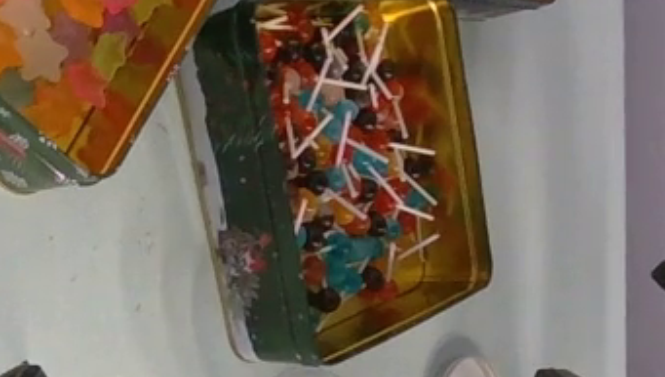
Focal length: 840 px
I want to know how far the spot at column 63, row 368 is from the camera. In inches, please. Digits only. -> 13.4
Tell me which of the spot at column 135, row 262 and the spot at column 297, row 59 sits nearer to the lens. -> spot at column 135, row 262
Is the spot at column 182, row 170 or the spot at column 636, row 170 the nearer one? -> spot at column 182, row 170
depth of the spot at column 476, row 51
In inches, please. Digits only. -> 24.5
How far away does the spot at column 127, row 241 sit from the point where this was shot? In inches, please. Digits only. -> 14.7
Not the pixel distance, the real one: how far is the spot at column 135, row 262 from the spot at column 297, row 59? In inches, please. Digits only. -> 5.7
